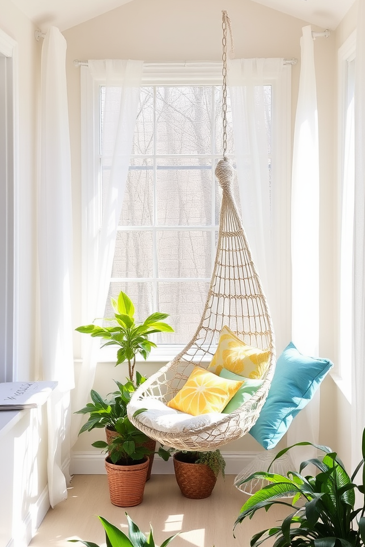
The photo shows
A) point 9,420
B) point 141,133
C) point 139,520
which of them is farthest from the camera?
point 141,133

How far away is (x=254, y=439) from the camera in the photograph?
3.49 meters

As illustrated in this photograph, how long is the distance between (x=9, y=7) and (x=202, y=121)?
1296 millimetres

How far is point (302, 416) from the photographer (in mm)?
3581

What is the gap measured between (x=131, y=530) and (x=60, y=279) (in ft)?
5.27

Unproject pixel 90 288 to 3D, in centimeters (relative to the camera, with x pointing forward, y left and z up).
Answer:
(374, 52, -9)

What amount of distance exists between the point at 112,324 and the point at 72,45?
1632 mm

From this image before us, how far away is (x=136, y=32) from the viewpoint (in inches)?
146

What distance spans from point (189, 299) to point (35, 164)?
1191 mm

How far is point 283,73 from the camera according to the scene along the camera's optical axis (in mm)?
3646

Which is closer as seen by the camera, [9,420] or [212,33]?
[9,420]

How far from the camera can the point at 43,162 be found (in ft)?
10.8

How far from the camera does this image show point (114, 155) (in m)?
3.66

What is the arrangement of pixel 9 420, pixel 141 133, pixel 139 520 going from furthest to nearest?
pixel 141 133 → pixel 139 520 → pixel 9 420

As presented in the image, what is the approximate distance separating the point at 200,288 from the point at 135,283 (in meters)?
0.39

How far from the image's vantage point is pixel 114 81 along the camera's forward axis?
365 cm

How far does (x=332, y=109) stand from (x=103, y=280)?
5.26 feet

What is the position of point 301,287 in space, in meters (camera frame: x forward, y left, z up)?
(3.49, -0.63, -0.07)

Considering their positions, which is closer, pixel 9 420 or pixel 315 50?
pixel 9 420

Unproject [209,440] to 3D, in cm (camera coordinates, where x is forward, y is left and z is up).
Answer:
(283, -12, -71)

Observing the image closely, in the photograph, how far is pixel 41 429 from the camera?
3280mm

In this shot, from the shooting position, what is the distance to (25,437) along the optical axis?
9.71ft
